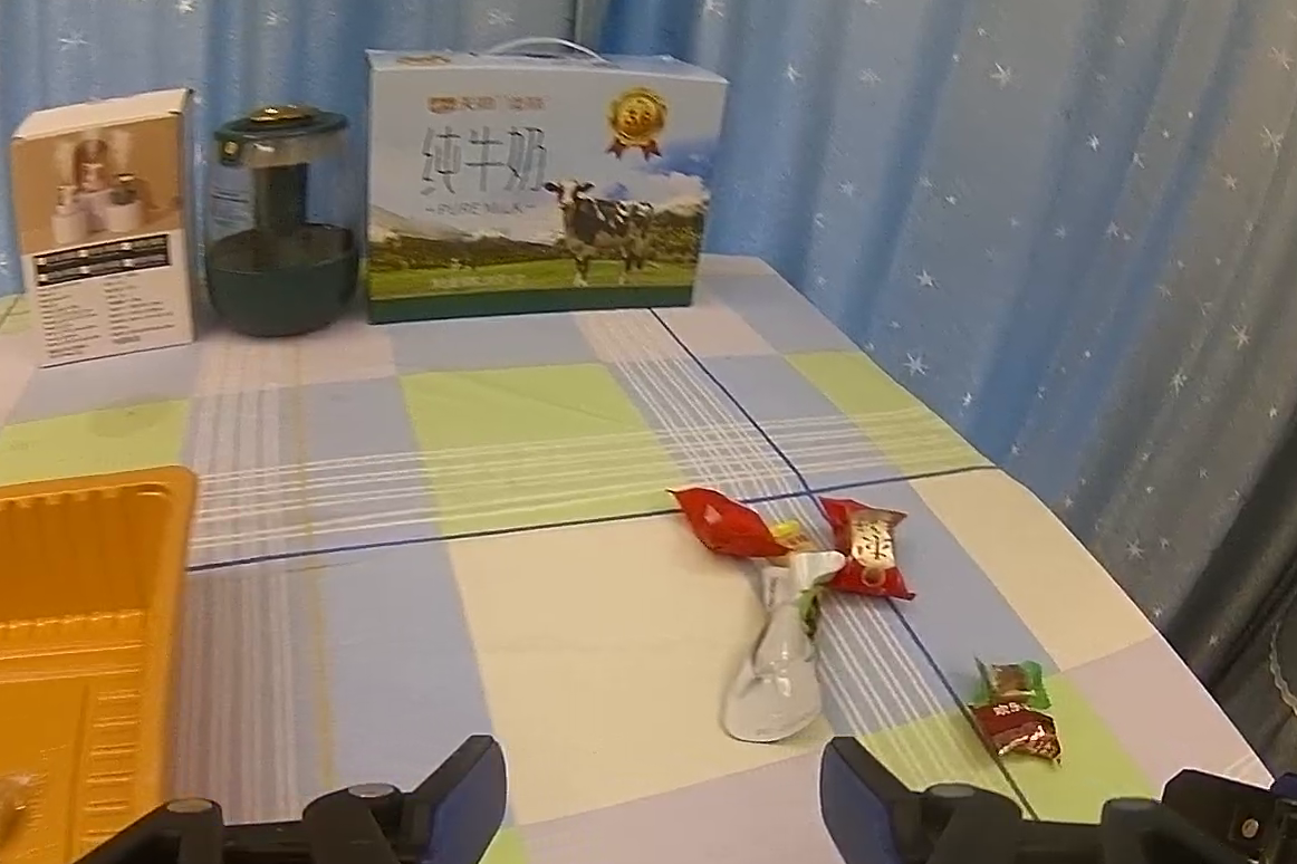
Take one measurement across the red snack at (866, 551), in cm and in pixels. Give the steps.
Actual span ≈ 5.0 cm
Edges: (861, 503), (871, 594)
Span in the image = sqrt((871 - 861)^2 + (594 - 503)^2) = 92 px
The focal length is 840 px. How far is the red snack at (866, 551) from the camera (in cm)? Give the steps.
Depth = focal length * actual span / span in the image = 840 * 5.0 / 92 = 45.7 cm
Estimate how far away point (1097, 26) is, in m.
0.702
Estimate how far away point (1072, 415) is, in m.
1.098
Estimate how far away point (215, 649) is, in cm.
34.4
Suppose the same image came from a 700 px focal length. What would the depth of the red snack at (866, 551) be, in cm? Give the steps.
Depth = focal length * actual span / span in the image = 700 * 5.0 / 92 = 38.0 cm
